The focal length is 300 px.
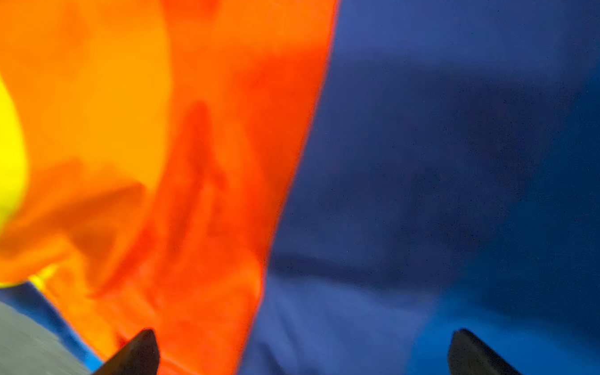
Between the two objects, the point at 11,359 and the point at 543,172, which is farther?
the point at 11,359

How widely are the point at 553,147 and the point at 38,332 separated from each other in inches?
14.05

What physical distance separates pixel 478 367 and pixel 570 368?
0.063 meters

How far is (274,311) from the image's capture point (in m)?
0.159

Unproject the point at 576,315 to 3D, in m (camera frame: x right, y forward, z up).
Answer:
(0.100, 0.107, -0.043)

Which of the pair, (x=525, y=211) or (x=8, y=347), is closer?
(x=525, y=211)

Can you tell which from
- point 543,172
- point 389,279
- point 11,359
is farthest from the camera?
point 11,359

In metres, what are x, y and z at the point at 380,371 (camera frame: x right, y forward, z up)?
(0.037, 0.141, -0.079)

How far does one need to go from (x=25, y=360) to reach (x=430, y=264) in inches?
13.17

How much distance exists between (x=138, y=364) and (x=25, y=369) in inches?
10.99

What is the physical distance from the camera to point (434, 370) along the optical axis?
13.1 centimetres

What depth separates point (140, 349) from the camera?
0.286 feet

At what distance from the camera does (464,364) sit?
0.087m

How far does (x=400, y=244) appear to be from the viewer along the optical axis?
0.426 ft

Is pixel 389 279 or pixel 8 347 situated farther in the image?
pixel 8 347

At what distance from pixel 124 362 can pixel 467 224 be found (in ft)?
0.399

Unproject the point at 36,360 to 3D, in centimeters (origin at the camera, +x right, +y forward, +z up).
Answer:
(-21.4, 25.9, -13.1)

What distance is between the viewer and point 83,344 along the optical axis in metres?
0.226

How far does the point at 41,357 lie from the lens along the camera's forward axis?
25.6 centimetres

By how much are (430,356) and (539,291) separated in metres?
0.050

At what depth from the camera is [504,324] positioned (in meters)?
0.118

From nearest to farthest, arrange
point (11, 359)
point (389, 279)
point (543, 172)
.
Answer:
point (543, 172) → point (389, 279) → point (11, 359)

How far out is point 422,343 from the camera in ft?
0.432
